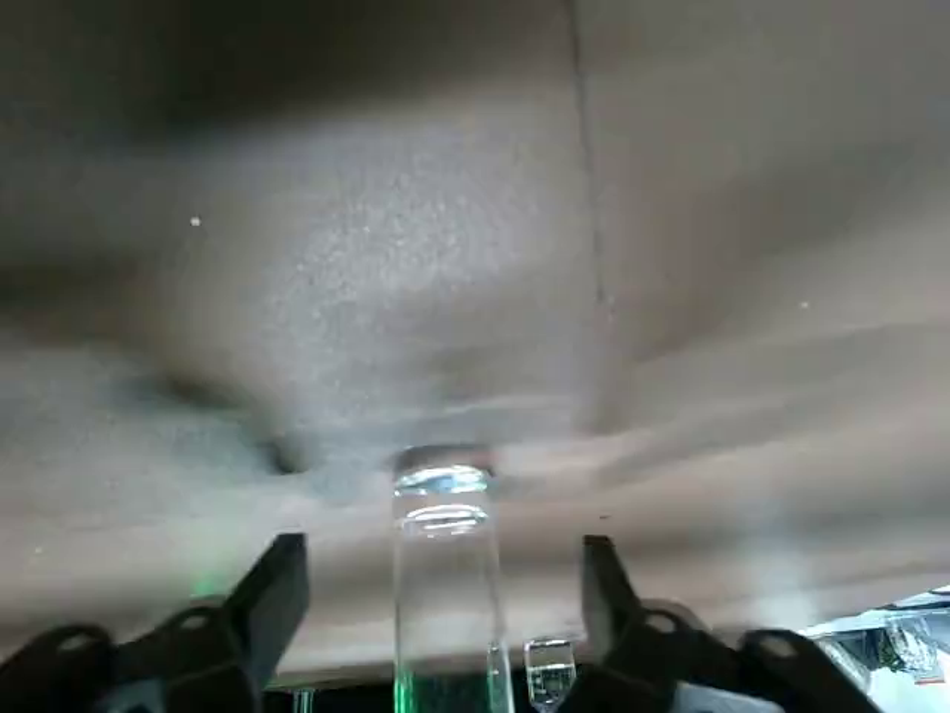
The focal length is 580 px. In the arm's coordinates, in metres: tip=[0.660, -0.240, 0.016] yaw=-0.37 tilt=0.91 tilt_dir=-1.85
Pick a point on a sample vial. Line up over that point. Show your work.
Sample vial: pixel (441, 513)
Where the gripper would land: (442, 492)
Offset right in the picture ≈ 0.000 m
Offset up in the picture ≈ 0.016 m (measured in the arm's xy plane; from this camera angle, the point appears below the landing spot)
Picture right, in the arm's axes = (cos(yaw), sin(yaw)) = (cos(-0.37), sin(-0.37)) = (0.932, -0.362)
Picture up, in the arm's axes = (-sin(yaw), cos(yaw)) = (0.362, 0.932)
Move = offset right × picture right + offset up × picture up = 0.000 × (0.932, -0.362) + 0.016 × (0.362, 0.932) = (0.006, 0.015) m
Target = tip + move = (0.660, -0.240) + (0.006, 0.015) = (0.666, -0.225) m
Length of the move = √(0.006² + 0.015²) = 0.016 m
Lined up already (within 0.02 m)? 0.016 < 0.02, so yes
